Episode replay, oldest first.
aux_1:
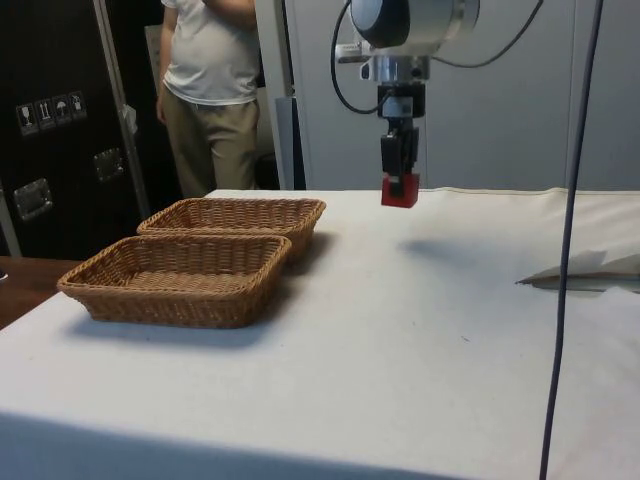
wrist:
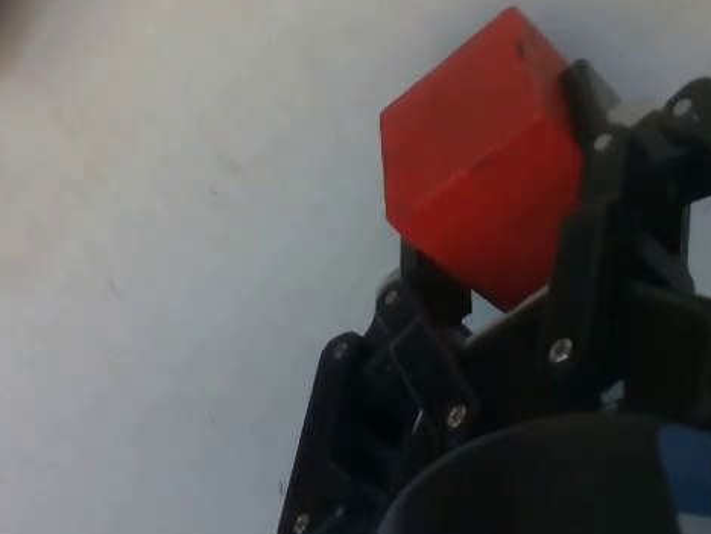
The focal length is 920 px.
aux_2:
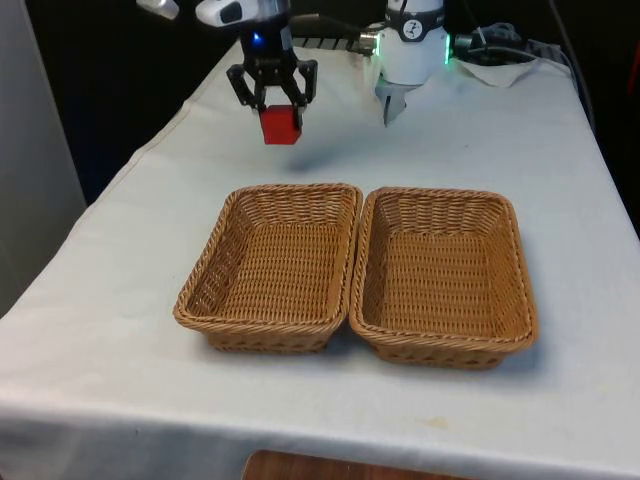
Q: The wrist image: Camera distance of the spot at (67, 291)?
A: about 43.6 cm
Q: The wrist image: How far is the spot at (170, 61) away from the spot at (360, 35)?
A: about 7.1 cm
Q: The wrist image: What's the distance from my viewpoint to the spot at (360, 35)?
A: about 32.7 cm
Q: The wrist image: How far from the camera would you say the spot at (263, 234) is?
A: about 39.8 cm
